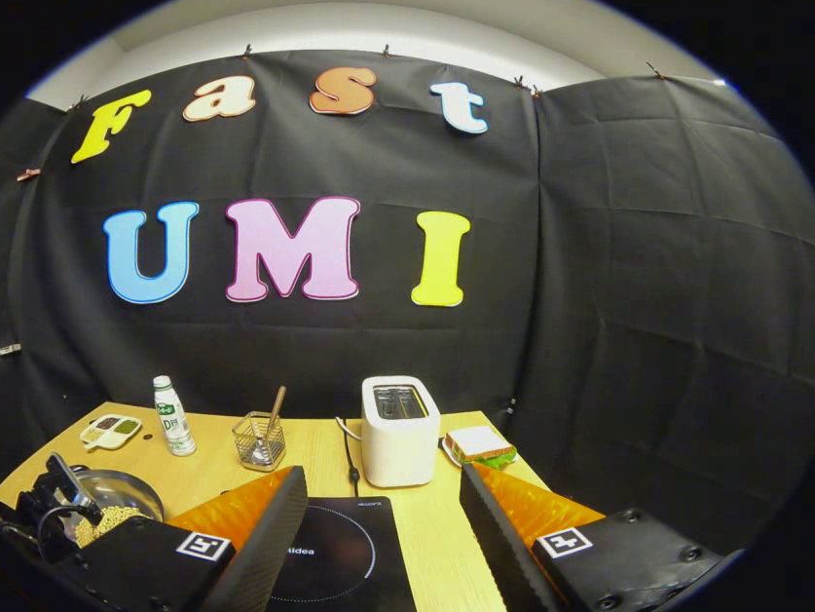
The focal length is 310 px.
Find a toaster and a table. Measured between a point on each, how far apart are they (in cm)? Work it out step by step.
Toaster: pixel (398, 431), depth ≈ 47.0 cm
Table: pixel (429, 538), depth ≈ 37.0 cm
Difference across the image ≈ 18.1 cm
Depth difference = 47.0 - 37.0 = 10.0 cm
Total distance = √(difference across the image² + depth difference²) = √(18.1² + 10.0²) = 20.7 cm
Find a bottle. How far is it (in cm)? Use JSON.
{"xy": [173, 417], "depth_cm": 53.0}
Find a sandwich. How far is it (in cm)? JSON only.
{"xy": [480, 444], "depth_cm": 56.6}
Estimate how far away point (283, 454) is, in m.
0.608
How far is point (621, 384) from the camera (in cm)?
69.7
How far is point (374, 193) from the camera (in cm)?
82.8
